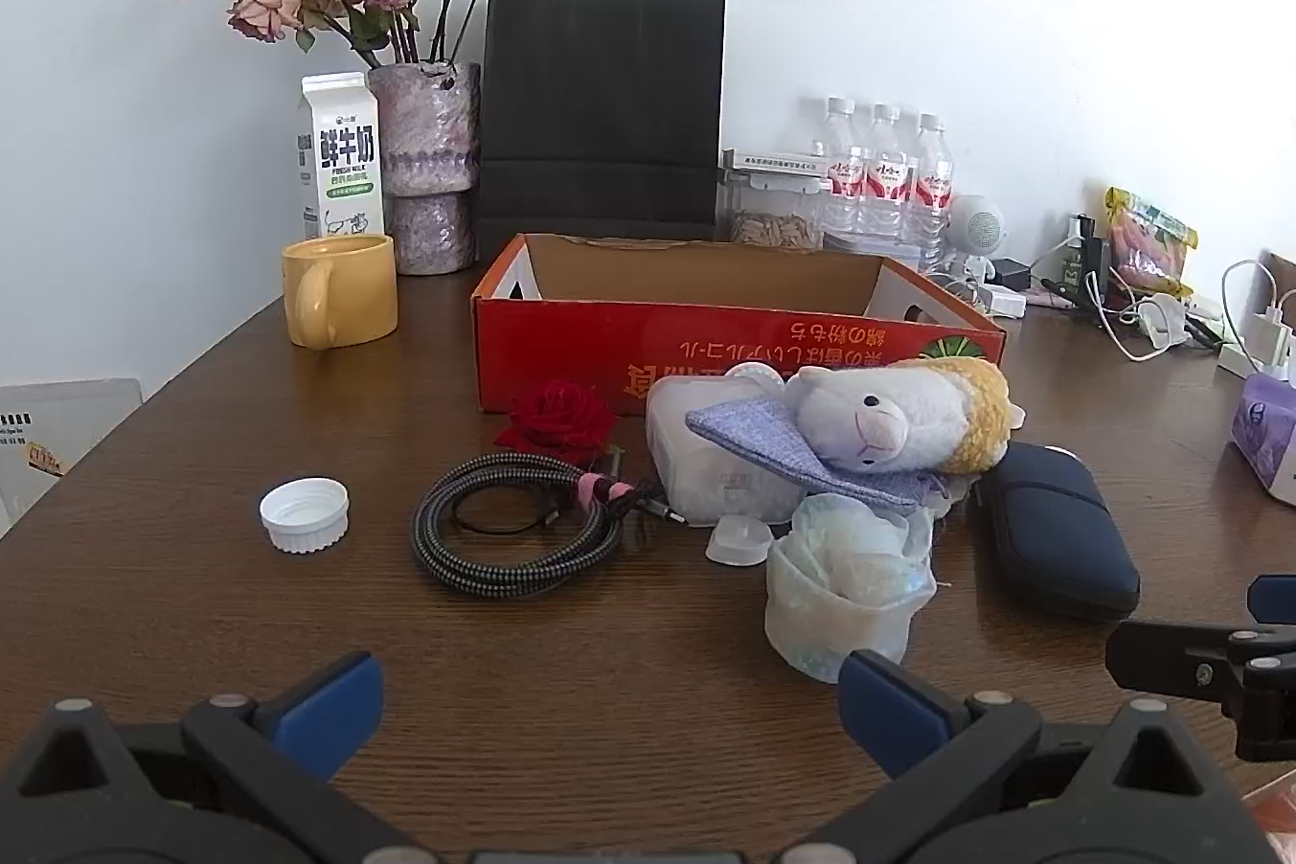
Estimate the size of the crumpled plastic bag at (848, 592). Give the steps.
Actual size ≈ 6.0 cm
Endpoints: (834, 682), (862, 504)
Size in pixels = √((862 − 834)² + (682 − 504)²) = 180 px
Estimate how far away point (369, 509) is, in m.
0.326
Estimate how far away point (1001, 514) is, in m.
0.295
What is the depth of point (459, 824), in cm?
18.3
